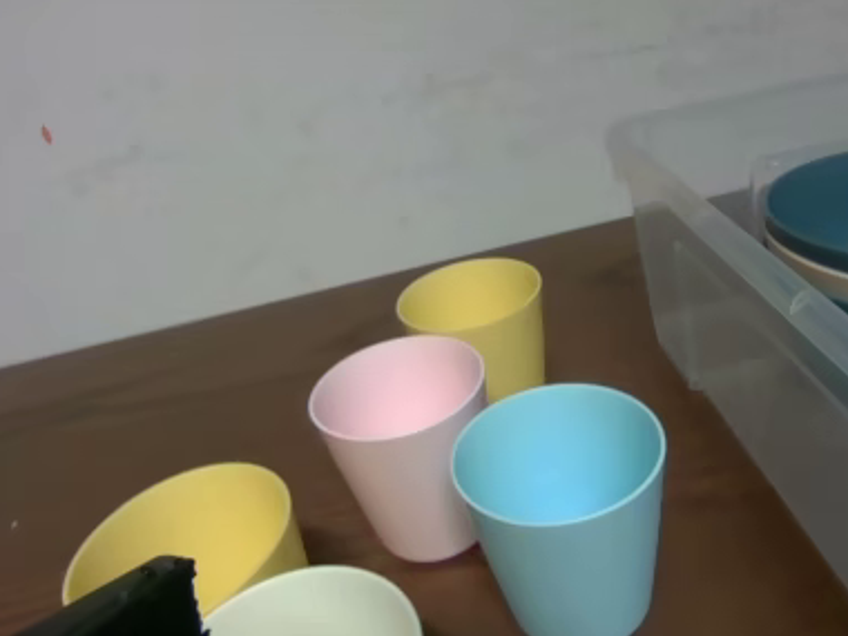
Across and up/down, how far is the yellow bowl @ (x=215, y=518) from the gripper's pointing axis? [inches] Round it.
5 inches to the left / 5 inches down.

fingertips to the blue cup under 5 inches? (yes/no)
No.

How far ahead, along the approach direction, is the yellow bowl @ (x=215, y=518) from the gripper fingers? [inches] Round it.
Approx. 6 inches.

